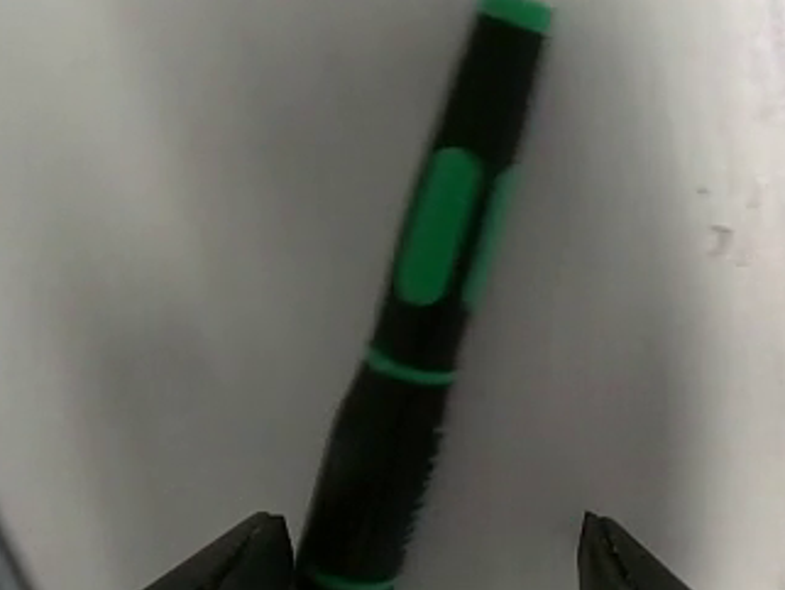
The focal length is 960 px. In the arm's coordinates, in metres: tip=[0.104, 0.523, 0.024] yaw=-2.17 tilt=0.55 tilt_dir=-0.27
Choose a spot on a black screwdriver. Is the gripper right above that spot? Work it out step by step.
Black screwdriver: pixel (426, 321)
Going straight down, the gripper lands at: (439, 525)
Gap right in the image ≈ 0.000 m
Gap up in the image ≈ 0.037 m
Image right, in the arm's axes = (cos(yaw), sin(yaw)) = (cos(-2.17), sin(-2.17)) = (-0.564, -0.826)
Image up, in the arm's axes = (-sin(yaw), cos(yaw)) = (0.826, -0.564)
Move = gap right * image right + gap up * image up = 0.000 * (-0.564, -0.826) + 0.037 * (0.826, -0.564) = (0.031, -0.021) m
New position = tip + move = (0.104, 0.523) + (0.031, -0.021) = (0.135, 0.502) m
Distance to move = sqrt(0.031^2 + (-0.021)^2) = 0.037 m
Lined up (within 0.02 m)? 0.037 >= 0.02, so no
